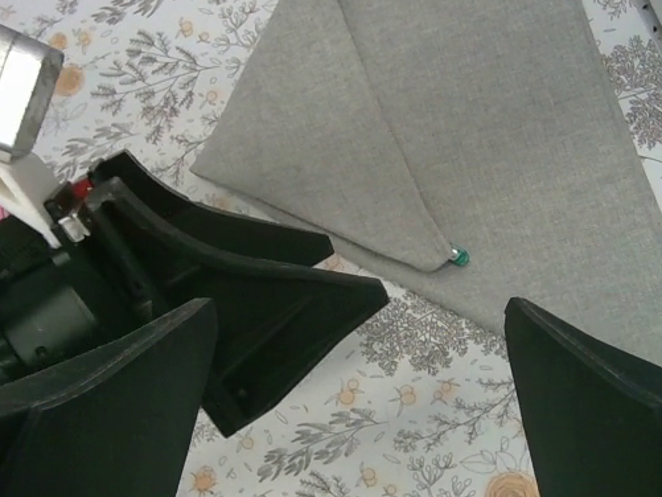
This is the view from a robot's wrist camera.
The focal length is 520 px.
[request] Can you tell if the napkin located at (496, 95) is closer to the camera than point (0, 79)? True or false?
[reply] False
[request] Depth check: which is nearer the camera, point (463, 52) or point (291, 249)?
[reply] point (291, 249)
[request] depth from camera for the utensil located at (459, 257)
(in centimeters) Just the number.
[reply] 38.7
[request] So how far away from us is point (20, 101) in this picture? (in centimeters) Just the number.
[reply] 17.6
